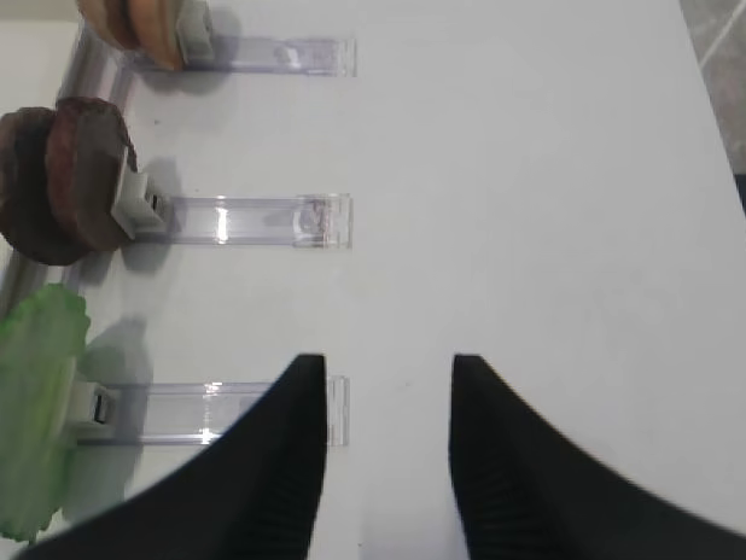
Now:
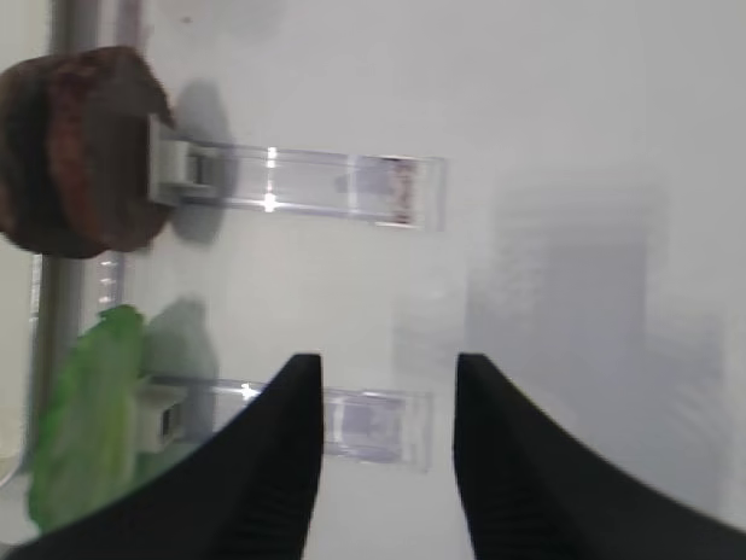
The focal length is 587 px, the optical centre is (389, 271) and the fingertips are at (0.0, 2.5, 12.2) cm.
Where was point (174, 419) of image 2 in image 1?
[106, 412]
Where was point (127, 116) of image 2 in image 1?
[107, 154]
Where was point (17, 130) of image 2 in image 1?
[22, 141]
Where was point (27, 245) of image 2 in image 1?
[7, 229]
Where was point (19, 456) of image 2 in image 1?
out of view
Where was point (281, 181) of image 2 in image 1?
[221, 221]
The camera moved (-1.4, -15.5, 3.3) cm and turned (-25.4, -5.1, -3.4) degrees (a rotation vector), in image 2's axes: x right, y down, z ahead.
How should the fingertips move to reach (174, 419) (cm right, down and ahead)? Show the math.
Same point in image 1: (106, 412)
Lens distortion: small
With the camera's turn undone = (106, 412) rotated by (25.4, 5.1, 3.4) degrees = (169, 132)
Disparity in y = 132 − 419 = -287 px
Pixels from centre = 132 − 271 = -139 px
Depth = (focal length × move down − pixels from centre × move ahead) / disparity = (587 × (-15.5) − (-139) × 3.3) / (-287) = (-9098.5 − (-458.7)) / (-287) = -8639.8 / (-287) = 30.1 cm
Right of the camera ≈ -10.9 cm
Down from the camera ≈ 7.5 cm
From the fingertips = (right, down, depth) − fingertips = (-10.9, 7.5, 30.1) − (0.0, 2.5, 12.2) = (-10.9, 5.0, 17.9) cm
Would closing now pinch that exact spot? no
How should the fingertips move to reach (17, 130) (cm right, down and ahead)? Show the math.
Same point in image 1: (22, 141)
Lens distortion: small
With the camera's turn undone = (22, 141) rotated by (25.4, 5.1, 3.4) degrees = (34, -194)
Disparity in y = -194 − 130 = -324 px
Pixels from centre = -194 − 271 = -465 px
Depth = (focal length × move down − pixels from centre × move ahead) / disparity = (587 × (-15.5) − (-465) × 3.3) / (-324) = (-9098.5 − (-1534.5)) / (-324) = -7564 / (-324) = 23.3 cm
Right of the camera ≈ -14.6 cm
Down from the camera ≈ -5.5 cm
From the fingertips = (right, down, depth) − fingertips = (-14.6, -5.5, 23.3) − (0.0, 2.5, 12.2) = (-14.6, -8.0, 11.1) cm
Would closing now pinch that exact spot? no
